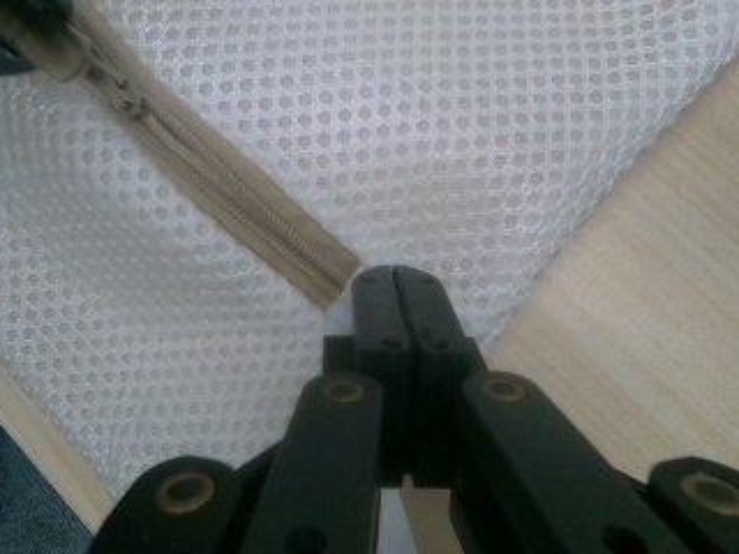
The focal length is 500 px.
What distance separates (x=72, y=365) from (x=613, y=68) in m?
0.141

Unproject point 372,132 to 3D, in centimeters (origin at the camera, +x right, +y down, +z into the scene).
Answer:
(0.1, -3.3, 11.4)

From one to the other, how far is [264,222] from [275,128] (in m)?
0.023

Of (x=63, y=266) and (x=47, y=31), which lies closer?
(x=47, y=31)

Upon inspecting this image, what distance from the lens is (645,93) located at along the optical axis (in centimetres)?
11.3

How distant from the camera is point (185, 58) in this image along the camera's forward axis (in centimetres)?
11.8

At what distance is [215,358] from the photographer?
0.111 m

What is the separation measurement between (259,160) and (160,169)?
0.077 feet

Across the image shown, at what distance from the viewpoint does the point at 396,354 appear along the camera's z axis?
0.068 meters

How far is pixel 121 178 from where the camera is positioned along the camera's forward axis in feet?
0.367

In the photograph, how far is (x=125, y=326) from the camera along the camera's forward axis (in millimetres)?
113

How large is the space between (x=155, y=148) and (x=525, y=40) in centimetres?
8.9

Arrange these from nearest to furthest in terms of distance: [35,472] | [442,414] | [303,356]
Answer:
1. [442,414]
2. [303,356]
3. [35,472]

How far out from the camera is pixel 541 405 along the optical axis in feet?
0.201

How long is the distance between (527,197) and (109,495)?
0.118m

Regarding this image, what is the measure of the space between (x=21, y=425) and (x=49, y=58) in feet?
0.285

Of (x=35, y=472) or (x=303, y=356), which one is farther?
(x=35, y=472)

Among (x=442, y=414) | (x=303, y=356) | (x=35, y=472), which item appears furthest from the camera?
(x=35, y=472)

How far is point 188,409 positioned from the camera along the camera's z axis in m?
0.109

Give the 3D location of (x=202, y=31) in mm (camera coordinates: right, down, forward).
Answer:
(-41, -60, 119)

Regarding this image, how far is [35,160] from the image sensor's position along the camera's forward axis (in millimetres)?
116

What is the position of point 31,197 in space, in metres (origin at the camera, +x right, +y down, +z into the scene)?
(-0.081, -0.019, 0.116)

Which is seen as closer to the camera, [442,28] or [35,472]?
[442,28]
